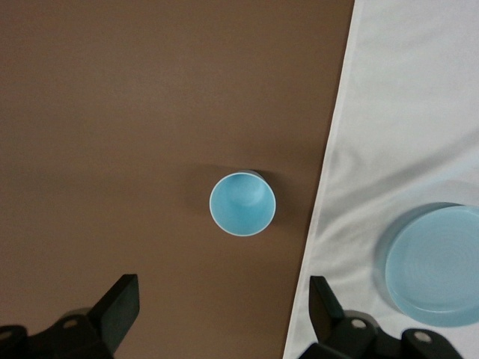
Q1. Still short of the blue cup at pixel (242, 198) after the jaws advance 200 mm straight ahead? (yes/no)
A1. yes

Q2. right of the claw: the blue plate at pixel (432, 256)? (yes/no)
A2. yes

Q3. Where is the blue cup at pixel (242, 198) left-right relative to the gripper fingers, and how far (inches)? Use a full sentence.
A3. Measured sideways from the fingers, the position of the blue cup at pixel (242, 198) is 0.4 in right.

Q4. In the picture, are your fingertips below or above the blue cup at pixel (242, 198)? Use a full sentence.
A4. In the picture, the fingertips are below the blue cup at pixel (242, 198).

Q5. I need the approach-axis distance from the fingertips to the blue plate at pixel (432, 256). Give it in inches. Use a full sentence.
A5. Looking down the gripper's axis, the fingertips are behind the blue plate at pixel (432, 256) by 9.7 in.

